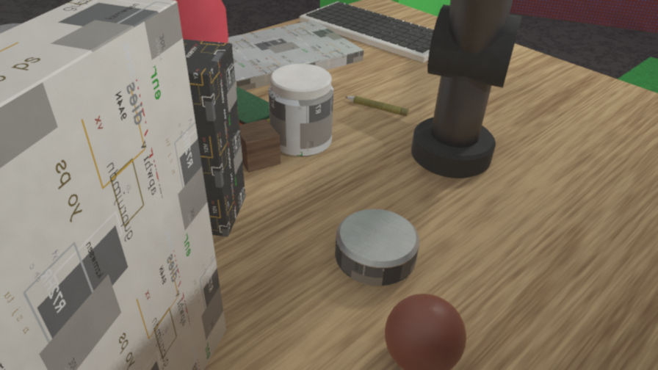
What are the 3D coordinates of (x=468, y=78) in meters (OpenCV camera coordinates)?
(0.161, -0.123, 0.592)

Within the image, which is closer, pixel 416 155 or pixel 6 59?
pixel 6 59

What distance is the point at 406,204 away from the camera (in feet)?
2.006

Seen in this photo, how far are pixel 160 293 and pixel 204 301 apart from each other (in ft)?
0.247

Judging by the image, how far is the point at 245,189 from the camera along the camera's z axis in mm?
624

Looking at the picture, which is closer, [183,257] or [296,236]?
[183,257]

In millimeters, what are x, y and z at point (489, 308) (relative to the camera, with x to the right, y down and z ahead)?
(154, 119, 491)

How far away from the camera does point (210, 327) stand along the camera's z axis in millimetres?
425

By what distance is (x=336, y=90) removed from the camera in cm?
83.7

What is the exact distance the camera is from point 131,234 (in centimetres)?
28.6

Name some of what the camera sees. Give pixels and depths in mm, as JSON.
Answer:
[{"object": "can", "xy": [376, 247], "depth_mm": 502}, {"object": "keyboard", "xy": [374, 29], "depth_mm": 1009}, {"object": "book", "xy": [288, 50], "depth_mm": 909}, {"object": "ball", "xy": [425, 333], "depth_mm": 394}]

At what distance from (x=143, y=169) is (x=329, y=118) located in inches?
15.90

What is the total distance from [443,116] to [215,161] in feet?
0.967

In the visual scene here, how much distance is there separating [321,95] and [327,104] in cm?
1.9

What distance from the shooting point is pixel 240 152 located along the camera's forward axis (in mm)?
568

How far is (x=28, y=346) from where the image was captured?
226 millimetres

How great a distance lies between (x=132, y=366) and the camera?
31.6 centimetres

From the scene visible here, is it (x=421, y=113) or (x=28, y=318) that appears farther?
(x=421, y=113)
